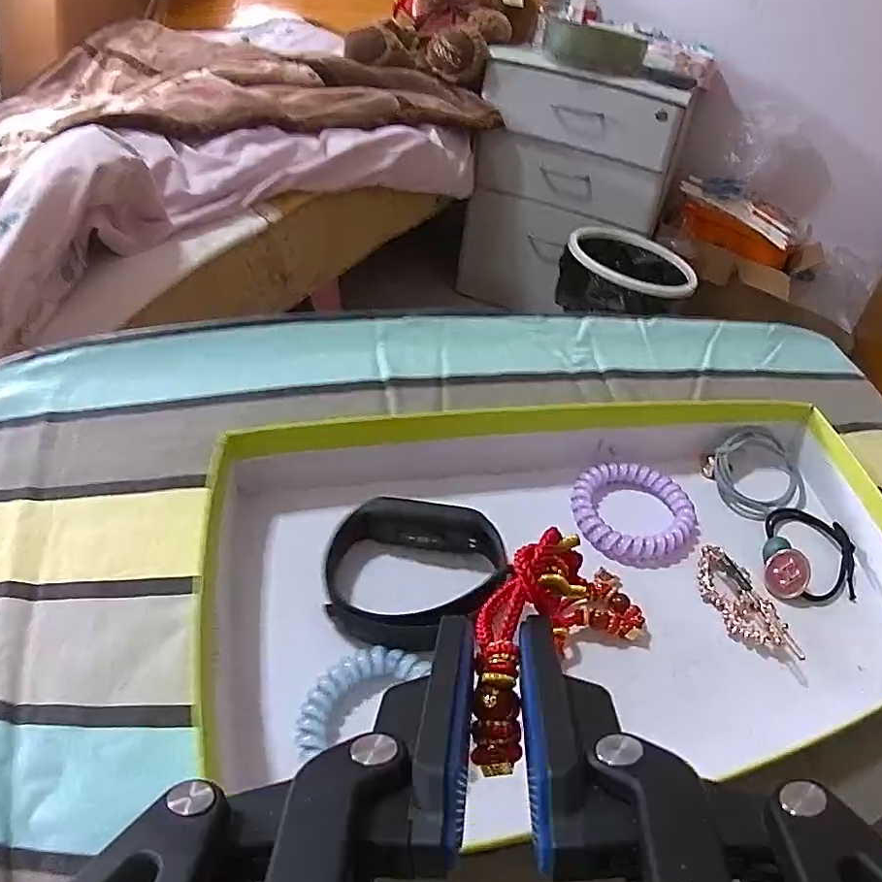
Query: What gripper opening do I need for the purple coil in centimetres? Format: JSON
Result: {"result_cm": 5.3}
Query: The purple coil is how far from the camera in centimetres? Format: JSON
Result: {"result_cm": 22.9}
